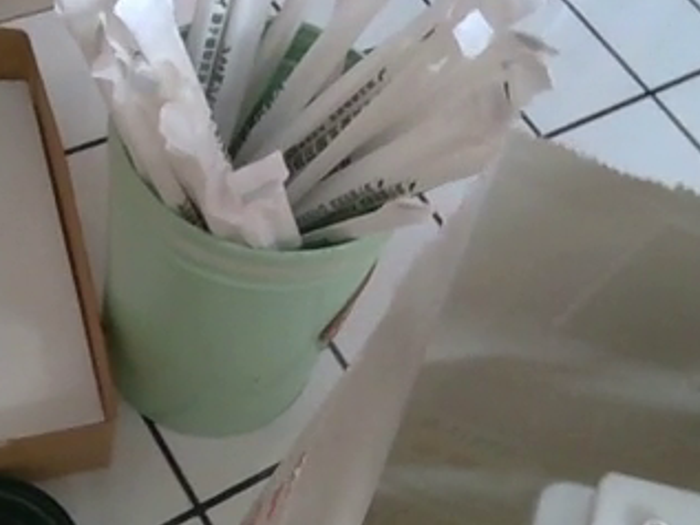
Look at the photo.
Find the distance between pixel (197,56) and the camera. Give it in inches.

Around 11.9in

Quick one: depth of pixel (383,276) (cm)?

Around 46.7cm

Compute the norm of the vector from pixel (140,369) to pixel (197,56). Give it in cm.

Around 13.5cm

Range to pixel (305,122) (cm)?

Around 30.0cm

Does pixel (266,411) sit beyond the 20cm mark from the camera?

Yes

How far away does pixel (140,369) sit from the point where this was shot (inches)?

Around 14.2in

